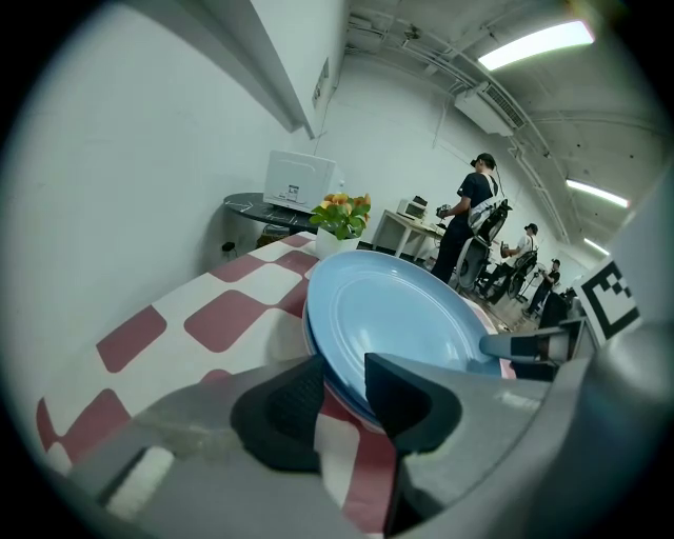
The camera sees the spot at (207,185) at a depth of 54 centimeters.
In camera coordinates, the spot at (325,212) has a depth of 27 centimeters.
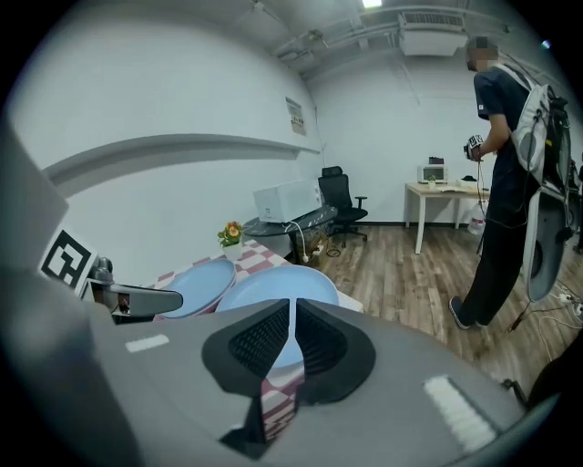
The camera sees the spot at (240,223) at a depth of 119 centimeters.
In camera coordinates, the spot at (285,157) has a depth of 168 centimeters.
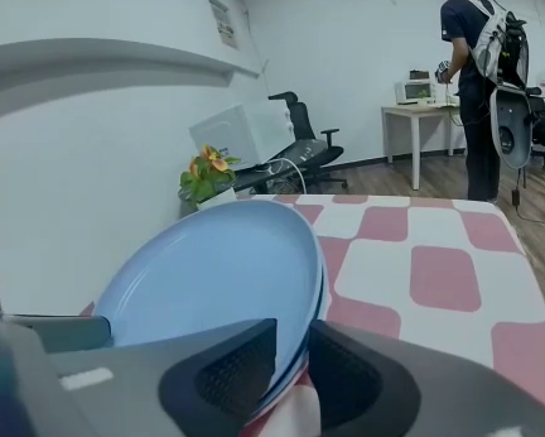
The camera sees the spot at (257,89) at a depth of 200 centimeters.
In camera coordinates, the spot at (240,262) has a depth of 17 centimeters.
